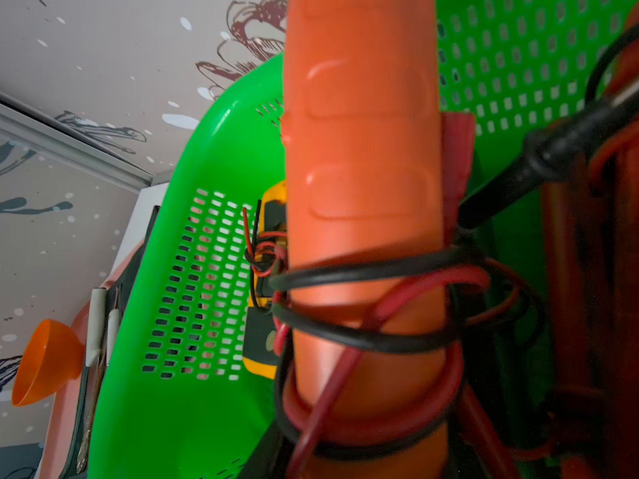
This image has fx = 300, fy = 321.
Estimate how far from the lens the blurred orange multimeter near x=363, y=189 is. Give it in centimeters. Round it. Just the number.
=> 6
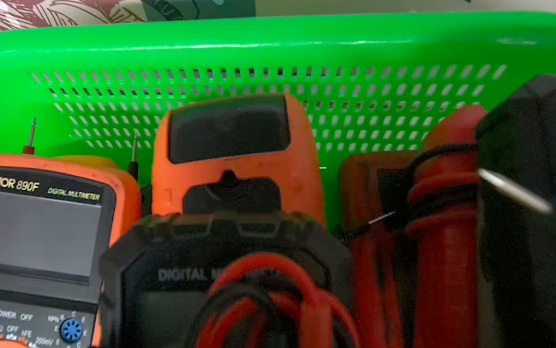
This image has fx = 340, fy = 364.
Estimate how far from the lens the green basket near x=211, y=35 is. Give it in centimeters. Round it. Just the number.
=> 16
